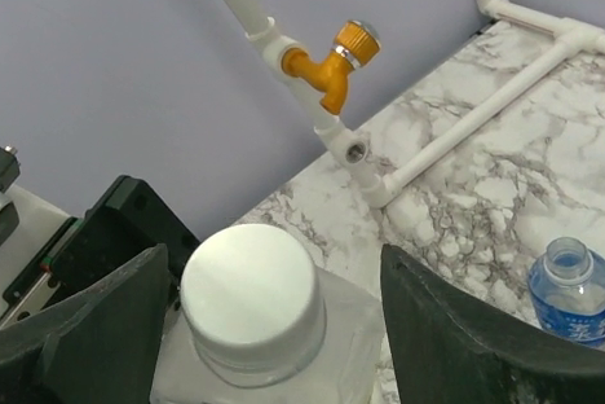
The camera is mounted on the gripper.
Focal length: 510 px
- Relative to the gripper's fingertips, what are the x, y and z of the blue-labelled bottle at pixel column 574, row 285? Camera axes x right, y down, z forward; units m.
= (0.202, 0.046, 0.200)
